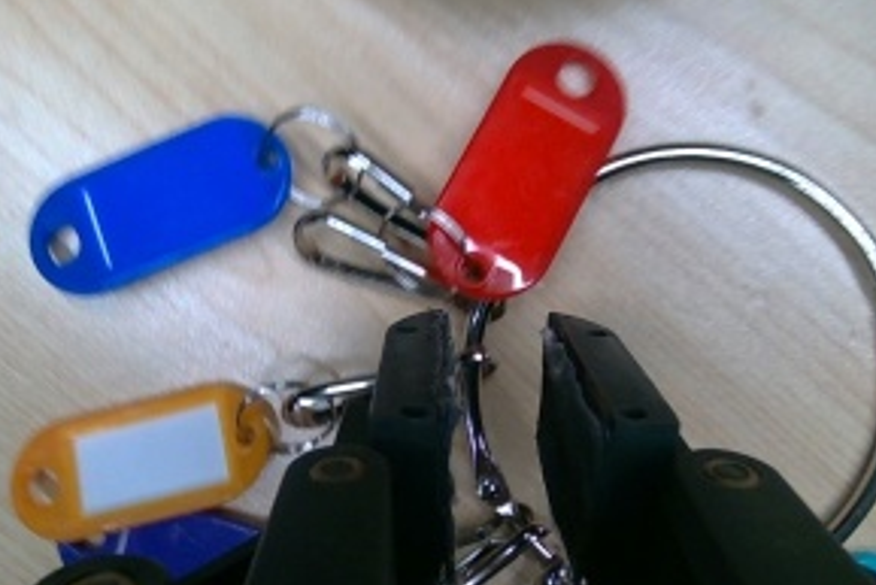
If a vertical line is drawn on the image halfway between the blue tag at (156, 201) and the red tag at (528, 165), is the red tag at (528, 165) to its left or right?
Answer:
right
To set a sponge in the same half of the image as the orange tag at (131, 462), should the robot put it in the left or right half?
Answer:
left
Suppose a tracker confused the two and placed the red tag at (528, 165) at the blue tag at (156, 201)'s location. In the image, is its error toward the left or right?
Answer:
left
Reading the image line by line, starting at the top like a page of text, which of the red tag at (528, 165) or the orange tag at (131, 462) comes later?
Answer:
the orange tag
